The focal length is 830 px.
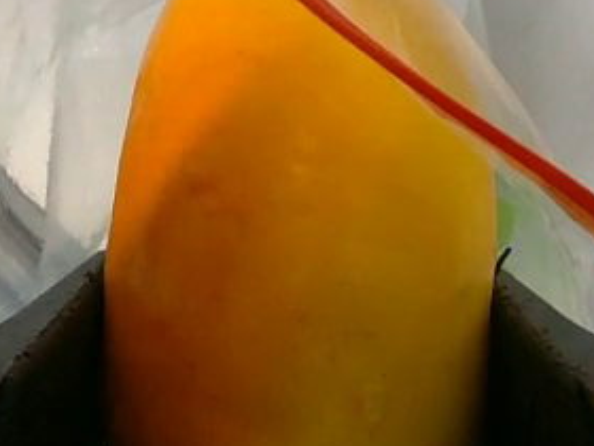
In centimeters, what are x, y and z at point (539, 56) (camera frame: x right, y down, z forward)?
(8.5, -5.9, 29.2)

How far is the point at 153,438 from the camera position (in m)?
0.125

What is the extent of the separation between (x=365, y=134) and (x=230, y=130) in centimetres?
2.0

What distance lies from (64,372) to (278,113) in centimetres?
4.7

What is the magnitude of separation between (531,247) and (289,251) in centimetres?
20.3

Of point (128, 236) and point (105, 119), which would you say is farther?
point (105, 119)

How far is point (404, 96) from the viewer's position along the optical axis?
124 mm

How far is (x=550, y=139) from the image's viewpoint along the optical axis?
29.2 cm

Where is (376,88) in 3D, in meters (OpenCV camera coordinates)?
(0.012, -0.020, 0.122)

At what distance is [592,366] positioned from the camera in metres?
0.100

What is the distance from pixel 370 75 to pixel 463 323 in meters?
0.040

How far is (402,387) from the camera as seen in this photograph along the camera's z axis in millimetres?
123

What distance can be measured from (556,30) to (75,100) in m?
0.192

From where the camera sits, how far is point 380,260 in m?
0.121

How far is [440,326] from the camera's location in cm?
12.5

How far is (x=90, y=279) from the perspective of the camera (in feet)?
0.438

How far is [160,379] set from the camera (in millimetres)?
125

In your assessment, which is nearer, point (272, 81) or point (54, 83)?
point (272, 81)

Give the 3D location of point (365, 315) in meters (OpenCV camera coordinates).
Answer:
(0.010, 0.013, 0.121)

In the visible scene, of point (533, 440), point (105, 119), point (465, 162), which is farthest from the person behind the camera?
point (105, 119)

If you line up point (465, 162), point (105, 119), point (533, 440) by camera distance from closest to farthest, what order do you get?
point (533, 440), point (465, 162), point (105, 119)

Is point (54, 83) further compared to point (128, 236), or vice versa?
point (54, 83)

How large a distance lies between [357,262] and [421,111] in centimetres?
2.5
